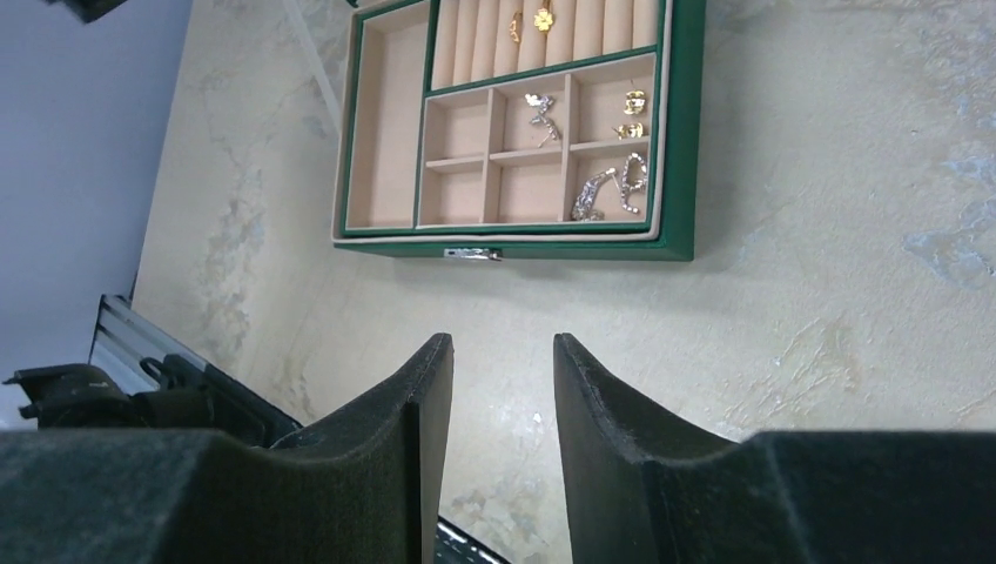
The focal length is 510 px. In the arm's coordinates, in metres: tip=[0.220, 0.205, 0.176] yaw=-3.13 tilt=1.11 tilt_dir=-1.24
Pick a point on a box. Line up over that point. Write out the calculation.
Box: at (462, 185)
Going straight down, the gripper lands at: (662, 348)
Error right in the picture: about -0.106 m
Error up in the picture: about 0.101 m
Picture right, in the arm's axes = (cos(yaw), sin(yaw)) = (cos(-3.13), sin(-3.13)) = (-1.000, -0.012)
Picture up, in the arm's axes = (-sin(yaw), cos(yaw)) = (0.012, -1.000)
Move = error right * picture right + error up * picture up = -0.106 * (-1.000, -0.012) + 0.101 * (0.012, -1.000) = (0.107, -0.100) m
New position = tip + move = (0.220, 0.205) + (0.107, -0.100) = (0.327, 0.105) m
Length of the move = sqrt(0.107^2 + (-0.100)^2) = 0.146 m
Already lined up (within 0.02 m)? 0.146 >= 0.02, so no
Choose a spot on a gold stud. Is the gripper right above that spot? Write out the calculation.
Gold stud: at (634, 96)
Going straight down, the gripper lands at: (662, 348)
Error right in the picture: about 0.005 m, ignoring height (the point only appears left of the landing spot because of the viewpoint)
Error up in the picture: about 0.126 m
Picture right, in the arm's axes = (cos(yaw), sin(yaw)) = (cos(-3.13), sin(-3.13)) = (-1.000, -0.012)
Picture up, in the arm's axes = (-sin(yaw), cos(yaw)) = (0.012, -1.000)
Move = error right * picture right + error up * picture up = 0.005 * (-1.000, -0.012) + 0.126 * (0.012, -1.000) = (-0.003, -0.126) m
New position = tip + move = (0.220, 0.205) + (-0.003, -0.126) = (0.217, 0.079) m
Length of the move = sqrt((-0.003)^2 + (-0.126)^2) = 0.126 m
Lined up (within 0.02 m)? 0.126 >= 0.02, so no
